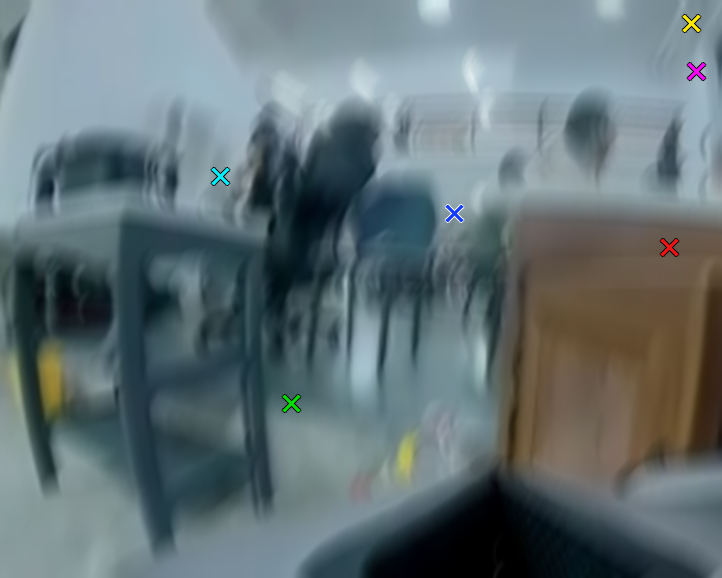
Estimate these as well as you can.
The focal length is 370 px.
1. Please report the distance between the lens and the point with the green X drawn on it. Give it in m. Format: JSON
{"estimate_m": 1.04}
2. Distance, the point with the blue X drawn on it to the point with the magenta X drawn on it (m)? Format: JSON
{"estimate_m": 4.45}
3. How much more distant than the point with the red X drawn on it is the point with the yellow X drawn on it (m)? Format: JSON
{"estimate_m": 2.78}
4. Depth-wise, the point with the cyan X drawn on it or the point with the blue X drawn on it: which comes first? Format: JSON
{"estimate": "point with the cyan X drawn on it"}
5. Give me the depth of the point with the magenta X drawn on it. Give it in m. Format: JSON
{"estimate_m": 3.38}
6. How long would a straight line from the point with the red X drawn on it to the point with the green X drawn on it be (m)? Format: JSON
{"estimate_m": 0.98}
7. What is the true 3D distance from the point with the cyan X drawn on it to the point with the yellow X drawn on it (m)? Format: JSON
{"estimate_m": 6.51}
